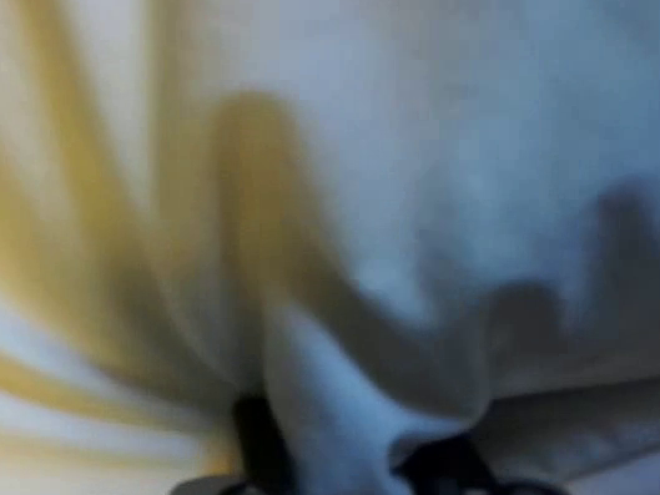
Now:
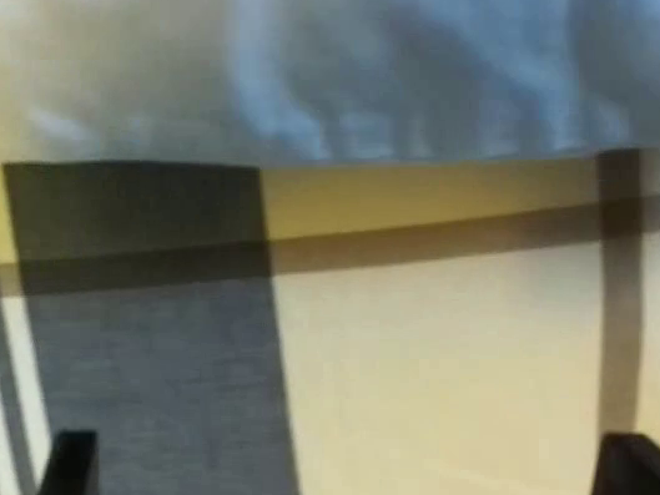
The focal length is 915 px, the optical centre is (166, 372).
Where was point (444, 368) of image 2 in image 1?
out of view
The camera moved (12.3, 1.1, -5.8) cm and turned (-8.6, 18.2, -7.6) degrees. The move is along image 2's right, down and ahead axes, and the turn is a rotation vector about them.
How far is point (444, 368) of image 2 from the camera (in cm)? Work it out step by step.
Match in image 1: out of view, so can't triangulate
Depth by eye: about 22.9 cm
